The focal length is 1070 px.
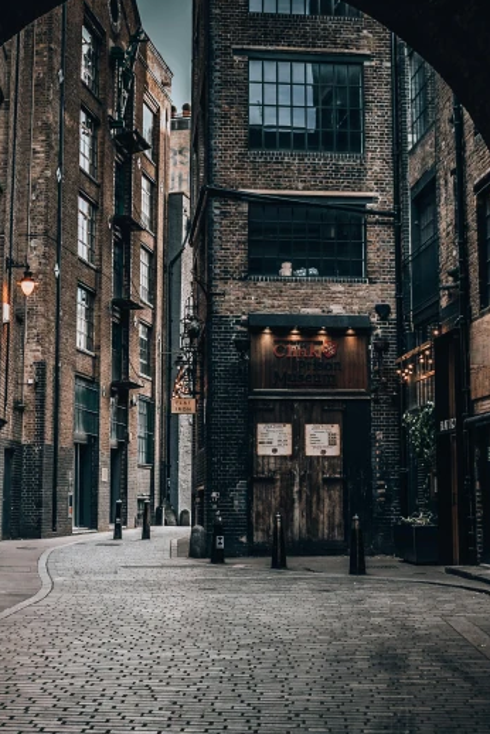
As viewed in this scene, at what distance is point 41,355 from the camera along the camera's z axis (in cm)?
3187

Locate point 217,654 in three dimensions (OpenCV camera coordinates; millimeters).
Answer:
(-219, 2275, 8551)

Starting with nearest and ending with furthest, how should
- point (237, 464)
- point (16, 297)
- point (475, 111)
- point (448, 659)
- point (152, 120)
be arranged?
point (448, 659), point (475, 111), point (237, 464), point (16, 297), point (152, 120)

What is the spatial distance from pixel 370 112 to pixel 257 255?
13.1 ft

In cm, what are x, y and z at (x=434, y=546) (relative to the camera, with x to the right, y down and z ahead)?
(325, 309, 1855)

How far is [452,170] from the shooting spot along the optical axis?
17770 mm

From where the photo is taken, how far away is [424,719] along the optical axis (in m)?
6.29

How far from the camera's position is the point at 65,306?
33370 mm

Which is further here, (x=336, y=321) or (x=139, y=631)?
(x=336, y=321)

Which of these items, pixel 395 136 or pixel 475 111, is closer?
pixel 475 111

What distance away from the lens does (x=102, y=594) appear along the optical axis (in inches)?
535

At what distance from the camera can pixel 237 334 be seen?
21.4 meters

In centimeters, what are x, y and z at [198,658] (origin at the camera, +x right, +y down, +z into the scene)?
(-36, 226, 835)

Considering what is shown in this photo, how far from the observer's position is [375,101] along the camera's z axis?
74.4ft

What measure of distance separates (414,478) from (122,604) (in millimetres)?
10070

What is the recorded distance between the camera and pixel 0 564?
19.0m

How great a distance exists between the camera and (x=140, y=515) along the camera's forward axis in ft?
144

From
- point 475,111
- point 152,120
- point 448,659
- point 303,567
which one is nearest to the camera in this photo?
point 448,659

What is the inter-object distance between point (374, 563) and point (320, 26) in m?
11.3

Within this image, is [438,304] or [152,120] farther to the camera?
[152,120]

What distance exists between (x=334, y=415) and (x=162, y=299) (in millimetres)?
26568

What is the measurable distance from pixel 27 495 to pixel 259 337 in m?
12.5

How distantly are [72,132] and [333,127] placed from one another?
46.1 ft
